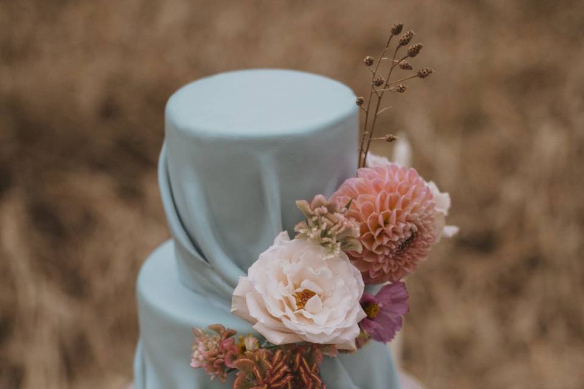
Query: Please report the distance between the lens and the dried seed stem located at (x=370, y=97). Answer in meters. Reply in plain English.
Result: That's 0.782 meters.
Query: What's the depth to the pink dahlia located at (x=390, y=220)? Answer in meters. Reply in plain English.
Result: Approximately 0.800 meters.
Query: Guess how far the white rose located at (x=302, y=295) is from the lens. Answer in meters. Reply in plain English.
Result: Close to 0.776 meters.
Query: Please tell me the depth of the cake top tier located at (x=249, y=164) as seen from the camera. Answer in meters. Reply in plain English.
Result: I'd estimate 0.806 meters.
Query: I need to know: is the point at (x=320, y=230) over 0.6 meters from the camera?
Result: Yes.
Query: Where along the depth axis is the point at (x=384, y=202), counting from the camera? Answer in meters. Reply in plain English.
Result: Maybe 0.800 meters.
